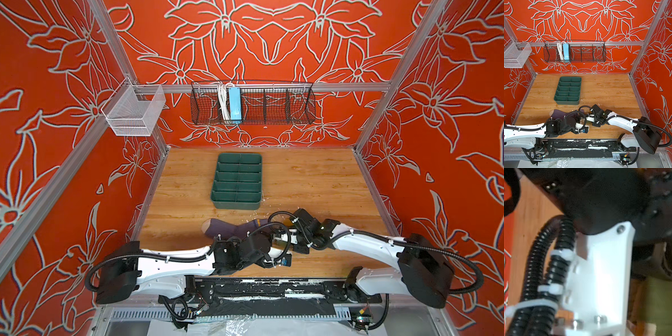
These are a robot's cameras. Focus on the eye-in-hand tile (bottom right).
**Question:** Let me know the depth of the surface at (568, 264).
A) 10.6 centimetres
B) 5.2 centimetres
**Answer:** A

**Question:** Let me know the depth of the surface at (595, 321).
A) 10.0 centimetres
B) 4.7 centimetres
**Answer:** A

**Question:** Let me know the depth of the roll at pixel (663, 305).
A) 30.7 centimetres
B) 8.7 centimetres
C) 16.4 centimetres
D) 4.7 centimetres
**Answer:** C

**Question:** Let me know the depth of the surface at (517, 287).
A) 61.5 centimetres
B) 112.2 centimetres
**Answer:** A

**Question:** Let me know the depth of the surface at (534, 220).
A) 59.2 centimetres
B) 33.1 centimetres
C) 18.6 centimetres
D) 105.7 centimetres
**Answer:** A

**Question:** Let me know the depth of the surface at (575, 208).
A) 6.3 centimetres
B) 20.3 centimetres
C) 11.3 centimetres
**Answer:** C

